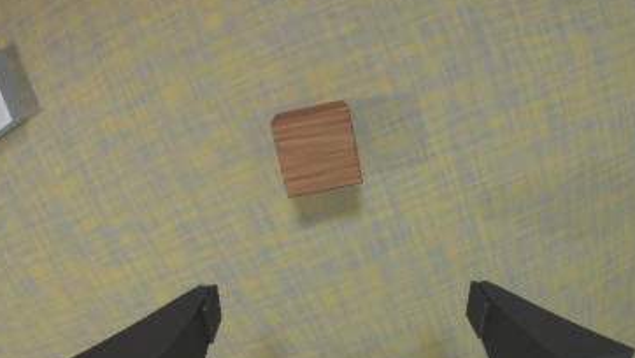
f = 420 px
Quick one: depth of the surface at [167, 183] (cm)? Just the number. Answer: 28.8
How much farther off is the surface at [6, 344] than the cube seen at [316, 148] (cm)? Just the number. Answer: 9.6
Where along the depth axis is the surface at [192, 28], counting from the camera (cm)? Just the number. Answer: 25.9
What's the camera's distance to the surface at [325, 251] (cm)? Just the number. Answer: 30.5
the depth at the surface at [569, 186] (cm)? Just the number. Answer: 29.5
